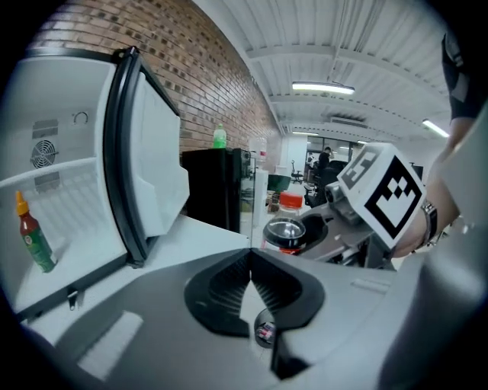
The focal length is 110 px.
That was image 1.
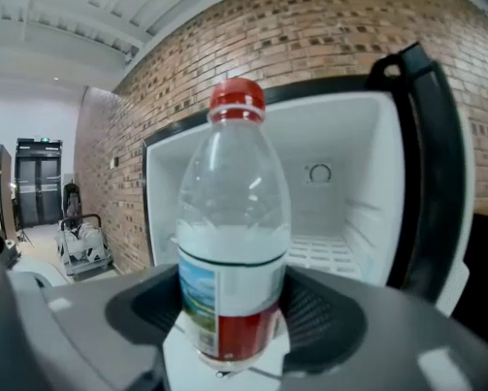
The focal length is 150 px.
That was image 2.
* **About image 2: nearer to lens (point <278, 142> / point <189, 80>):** point <278, 142>
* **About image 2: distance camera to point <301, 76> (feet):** 1.5
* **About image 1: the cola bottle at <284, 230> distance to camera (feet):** 0.4
